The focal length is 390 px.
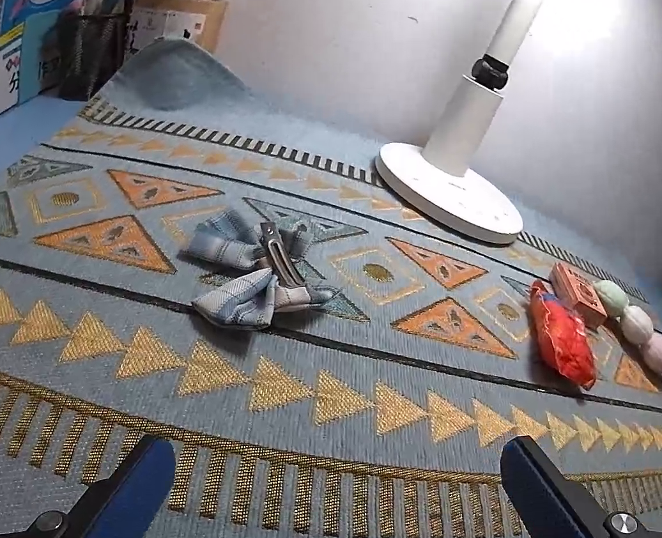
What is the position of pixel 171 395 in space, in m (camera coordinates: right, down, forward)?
(-0.059, 0.045, 0.130)

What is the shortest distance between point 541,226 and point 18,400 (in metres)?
0.489

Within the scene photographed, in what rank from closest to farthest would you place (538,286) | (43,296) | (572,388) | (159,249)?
(43,296) → (159,249) → (572,388) → (538,286)

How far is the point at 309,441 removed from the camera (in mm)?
134

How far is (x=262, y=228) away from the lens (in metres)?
0.198

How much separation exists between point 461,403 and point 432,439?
29mm

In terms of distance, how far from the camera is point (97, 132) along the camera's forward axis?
0.267 m

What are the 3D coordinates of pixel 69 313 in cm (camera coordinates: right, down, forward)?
(-11.1, 1.5, 14.0)

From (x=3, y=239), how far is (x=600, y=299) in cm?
43.8

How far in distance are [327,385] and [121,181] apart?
183 millimetres

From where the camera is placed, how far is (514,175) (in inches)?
17.47

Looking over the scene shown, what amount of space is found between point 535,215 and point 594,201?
0.392ft

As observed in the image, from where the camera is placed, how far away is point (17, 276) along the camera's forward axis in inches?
5.63

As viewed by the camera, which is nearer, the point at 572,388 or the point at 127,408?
the point at 127,408

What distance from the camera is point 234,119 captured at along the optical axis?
0.351 metres

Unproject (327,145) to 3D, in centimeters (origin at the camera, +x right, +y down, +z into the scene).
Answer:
(-0.3, -11.9, 36.4)

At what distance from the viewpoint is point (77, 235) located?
176 mm

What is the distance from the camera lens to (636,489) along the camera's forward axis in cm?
15.6

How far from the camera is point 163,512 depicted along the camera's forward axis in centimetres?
9.6

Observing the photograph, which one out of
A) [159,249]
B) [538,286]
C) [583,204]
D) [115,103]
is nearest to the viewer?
[159,249]

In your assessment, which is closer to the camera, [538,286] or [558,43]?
[538,286]

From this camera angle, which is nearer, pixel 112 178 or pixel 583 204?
pixel 112 178

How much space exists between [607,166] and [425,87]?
27.1 centimetres
